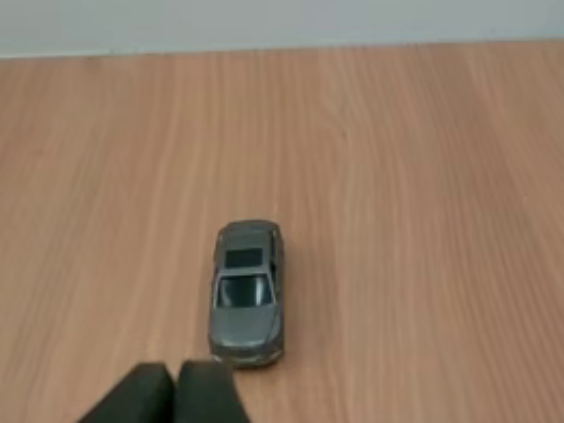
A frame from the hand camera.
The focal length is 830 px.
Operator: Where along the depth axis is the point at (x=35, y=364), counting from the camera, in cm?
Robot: 29.4 centimetres
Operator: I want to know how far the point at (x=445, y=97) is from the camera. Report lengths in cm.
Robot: 42.9 centimetres
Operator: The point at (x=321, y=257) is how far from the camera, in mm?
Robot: 335 millimetres
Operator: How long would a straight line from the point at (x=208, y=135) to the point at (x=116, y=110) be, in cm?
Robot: 5.7 centimetres
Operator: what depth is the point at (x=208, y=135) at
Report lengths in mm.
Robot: 408 millimetres
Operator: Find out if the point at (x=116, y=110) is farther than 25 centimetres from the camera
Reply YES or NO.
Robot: YES
